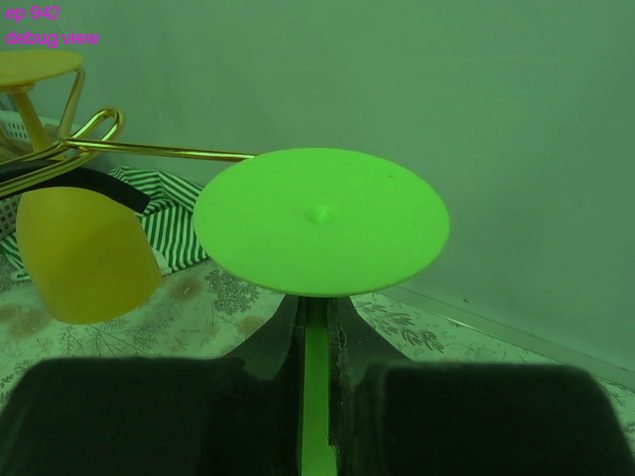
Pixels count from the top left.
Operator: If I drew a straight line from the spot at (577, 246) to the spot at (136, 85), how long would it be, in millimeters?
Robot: 557 mm.
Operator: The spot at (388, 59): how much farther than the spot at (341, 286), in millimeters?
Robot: 247 mm.
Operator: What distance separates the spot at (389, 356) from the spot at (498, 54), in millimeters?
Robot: 302 mm.
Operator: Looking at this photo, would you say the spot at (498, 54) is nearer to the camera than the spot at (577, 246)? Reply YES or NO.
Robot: YES.
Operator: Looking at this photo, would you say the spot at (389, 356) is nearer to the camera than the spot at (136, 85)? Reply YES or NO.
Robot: YES.
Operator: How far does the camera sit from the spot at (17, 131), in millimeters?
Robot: 645 mm.
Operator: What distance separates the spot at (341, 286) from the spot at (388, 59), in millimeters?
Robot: 305 mm.
